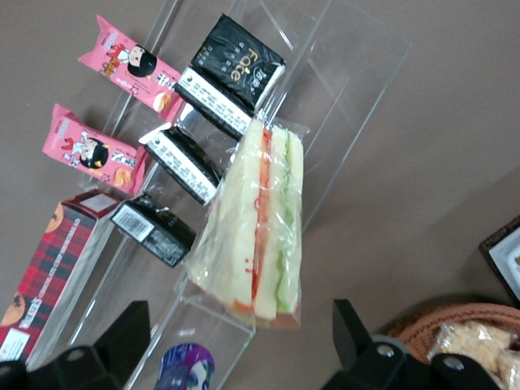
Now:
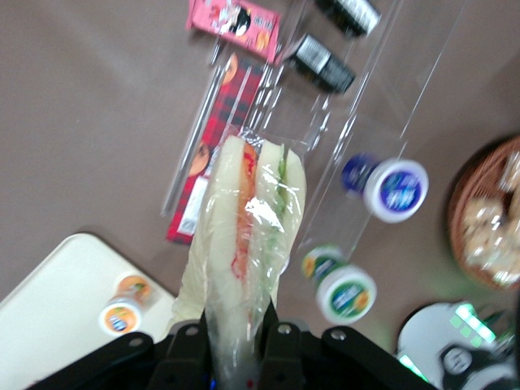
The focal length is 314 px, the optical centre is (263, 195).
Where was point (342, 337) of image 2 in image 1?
on the gripper
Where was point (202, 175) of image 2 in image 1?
[16, 327]
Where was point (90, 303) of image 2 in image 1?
out of view
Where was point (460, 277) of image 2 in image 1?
out of view
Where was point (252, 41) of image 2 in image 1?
[108, 178]
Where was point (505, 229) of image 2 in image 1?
out of view
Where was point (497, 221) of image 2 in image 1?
out of view
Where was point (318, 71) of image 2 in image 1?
[140, 239]
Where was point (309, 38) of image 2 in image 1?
[126, 206]
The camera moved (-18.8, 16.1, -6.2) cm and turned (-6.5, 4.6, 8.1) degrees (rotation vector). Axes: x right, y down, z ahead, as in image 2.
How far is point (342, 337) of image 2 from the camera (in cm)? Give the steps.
Match in image 1: it moves with the camera, so can't triangulate
Depth ≈ 10.2 cm
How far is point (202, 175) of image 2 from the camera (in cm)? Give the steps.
Match in image 1: (16, 327)
Lens distortion: small
With the camera's turn undone = (16, 327) rotated by (6.5, -4.6, -8.1) degrees = (5, 329)
Disparity in x = 5 - 202 = -197 px
Pixels from centre = 5 - 263 = -258 px
Depth = (focal length × move right - pixels from centre × move ahead) / disparity = (314 × (-18.8) - (-258) × (-6.2)) / (-197) = (-5903.2 - 1599.6) / (-197) = -7502.8 / (-197) = 38.1 cm
